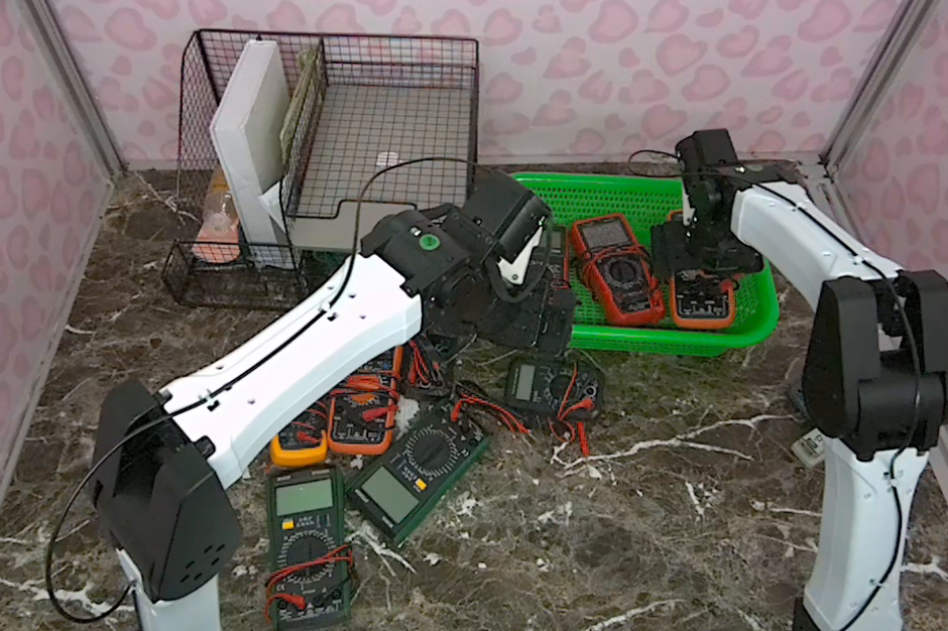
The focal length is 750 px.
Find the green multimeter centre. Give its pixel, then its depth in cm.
(428, 458), 88.7 cm
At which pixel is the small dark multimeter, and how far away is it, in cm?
(563, 389), 92.0 cm
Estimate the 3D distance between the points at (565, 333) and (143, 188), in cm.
79.2
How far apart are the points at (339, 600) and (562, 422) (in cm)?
32.6
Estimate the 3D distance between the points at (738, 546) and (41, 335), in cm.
95.4
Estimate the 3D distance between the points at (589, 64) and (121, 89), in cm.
71.6
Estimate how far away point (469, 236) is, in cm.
61.3
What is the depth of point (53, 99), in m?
1.108
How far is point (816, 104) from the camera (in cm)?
118.9
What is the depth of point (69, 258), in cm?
115.3
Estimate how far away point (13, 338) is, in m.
1.009
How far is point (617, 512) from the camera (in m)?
0.876
